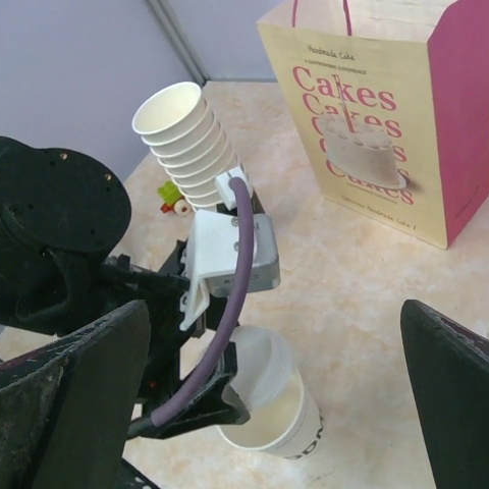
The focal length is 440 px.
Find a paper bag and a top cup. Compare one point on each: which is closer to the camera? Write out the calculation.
Paper bag: pixel (383, 63), depth ≈ 38.4 cm
Top cup: pixel (170, 112), depth ≈ 51.5 cm
Comparison: 38.4 < 51.5
Closer: paper bag
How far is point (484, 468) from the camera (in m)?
0.088
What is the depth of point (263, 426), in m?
0.380
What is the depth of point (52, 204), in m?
0.193
